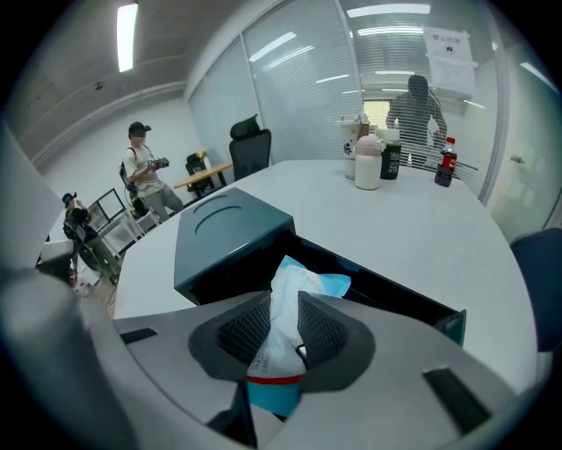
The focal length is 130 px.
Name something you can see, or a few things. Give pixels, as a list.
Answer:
- black inner tray (414, 303)

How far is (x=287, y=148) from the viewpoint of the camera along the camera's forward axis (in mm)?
1363

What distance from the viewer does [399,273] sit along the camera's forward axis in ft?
0.439

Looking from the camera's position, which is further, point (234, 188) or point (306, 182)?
point (306, 182)

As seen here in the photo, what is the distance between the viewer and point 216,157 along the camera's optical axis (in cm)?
246.2

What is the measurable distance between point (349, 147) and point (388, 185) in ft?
0.519

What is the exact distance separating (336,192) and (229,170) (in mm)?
2577

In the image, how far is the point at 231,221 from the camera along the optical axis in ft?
0.568

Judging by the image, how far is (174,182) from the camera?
8.353ft

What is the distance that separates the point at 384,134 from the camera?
0.286 m

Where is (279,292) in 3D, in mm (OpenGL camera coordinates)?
(-4, -61, -113)

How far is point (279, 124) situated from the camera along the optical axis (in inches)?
48.36

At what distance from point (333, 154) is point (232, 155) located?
0.981 meters

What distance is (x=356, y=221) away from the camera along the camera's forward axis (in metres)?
0.232

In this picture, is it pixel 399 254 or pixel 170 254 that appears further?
pixel 170 254

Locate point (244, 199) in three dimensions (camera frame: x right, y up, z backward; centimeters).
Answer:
(-7.1, 4.6, -23.0)

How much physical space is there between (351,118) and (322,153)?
96.2 centimetres

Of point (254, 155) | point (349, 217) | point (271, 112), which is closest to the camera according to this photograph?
point (349, 217)
